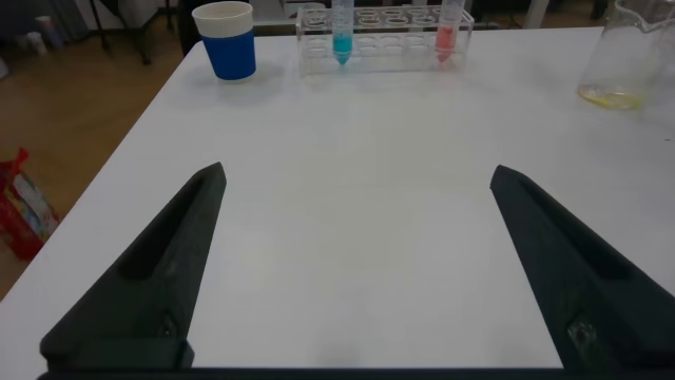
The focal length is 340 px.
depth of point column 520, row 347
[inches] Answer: 8.5 in
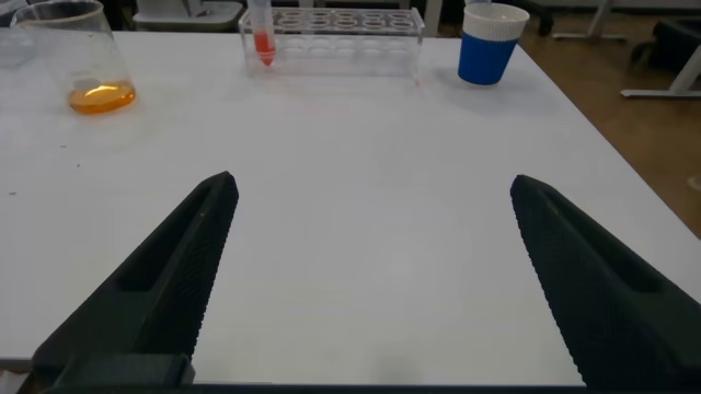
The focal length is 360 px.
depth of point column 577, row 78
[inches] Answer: 86.7 in
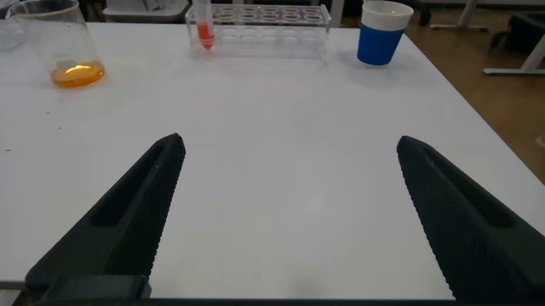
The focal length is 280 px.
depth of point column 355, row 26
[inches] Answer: 105.1 in
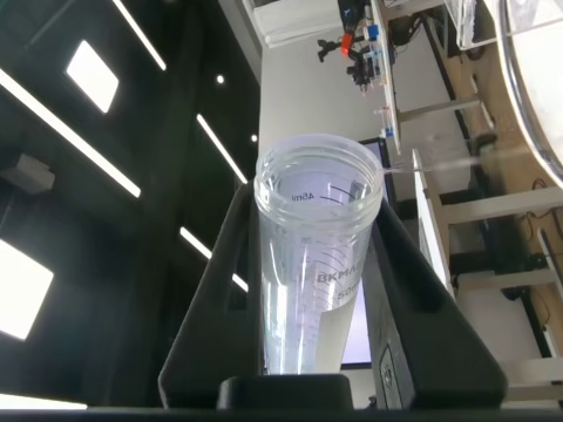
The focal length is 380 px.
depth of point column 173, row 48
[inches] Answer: 238.4 in
